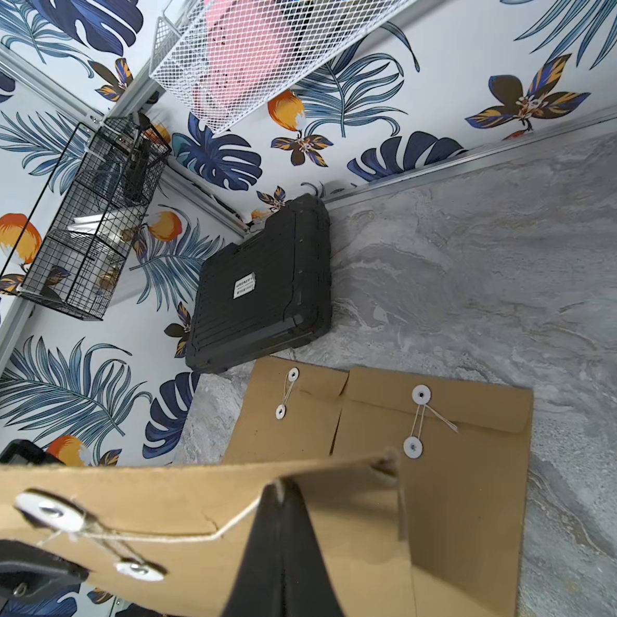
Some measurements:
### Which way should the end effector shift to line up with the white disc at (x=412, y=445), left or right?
right

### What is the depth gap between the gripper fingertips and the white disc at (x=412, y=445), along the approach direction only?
about 26.5 cm

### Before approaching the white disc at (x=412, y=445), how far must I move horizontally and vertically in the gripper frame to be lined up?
16.2 cm right / 26.2 cm down

